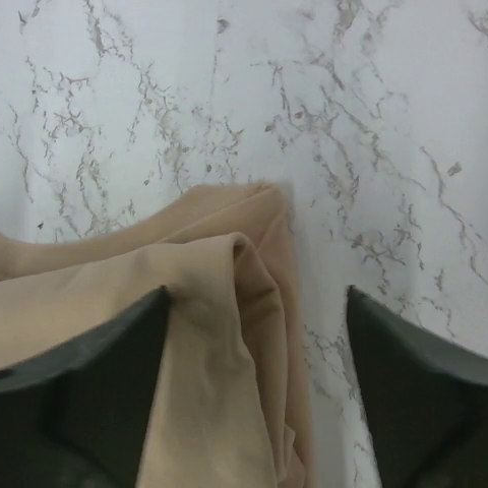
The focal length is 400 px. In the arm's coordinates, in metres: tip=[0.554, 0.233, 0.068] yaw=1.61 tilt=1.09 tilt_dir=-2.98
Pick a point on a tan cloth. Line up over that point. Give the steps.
Tan cloth: at (230, 422)
Where the gripper would land: (270, 304)
Error right in the picture ≈ -0.008 m
Error up in the picture ≈ -0.042 m
Picture right, in the arm's axes = (cos(yaw), sin(yaw)) = (cos(1.61), sin(1.61)) = (-0.039, 0.999)
Picture up, in the arm's axes = (-sin(yaw), cos(yaw)) = (-0.999, -0.039)
Move = error right * picture right + error up * picture up = -0.008 * (-0.039, 0.999) + (-0.042) * (-0.999, -0.039) = (0.042, -0.006) m
New position = tip + move = (0.554, 0.233) + (0.042, -0.006) = (0.596, 0.227) m
Distance to move = sqrt(0.042^2 + (-0.006)^2) = 0.042 m
Lined up before moving (within 0.02 m)? 0.042 >= 0.02, so no
